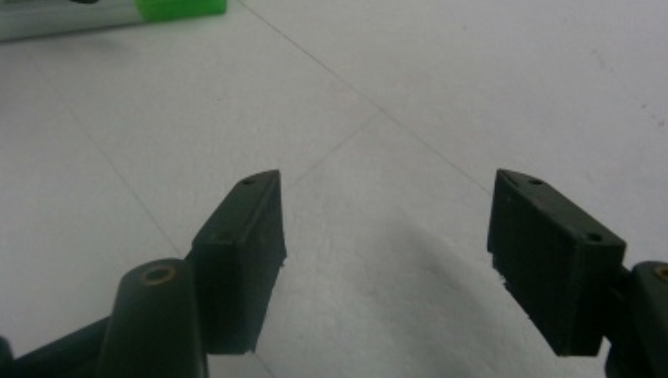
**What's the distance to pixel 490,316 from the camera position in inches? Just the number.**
4.9

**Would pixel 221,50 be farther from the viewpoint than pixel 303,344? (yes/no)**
Yes.

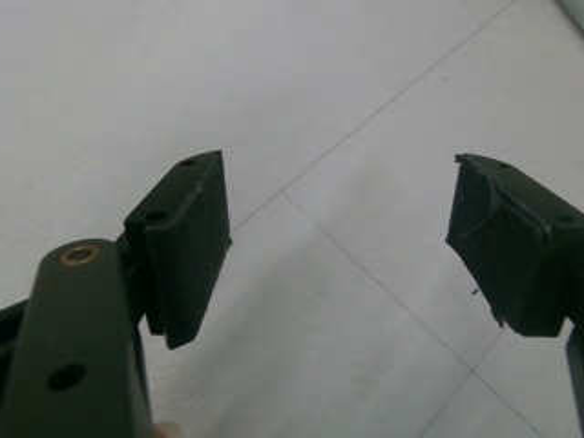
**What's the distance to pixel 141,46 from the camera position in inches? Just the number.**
7.6

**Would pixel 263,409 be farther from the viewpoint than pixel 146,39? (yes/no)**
No.

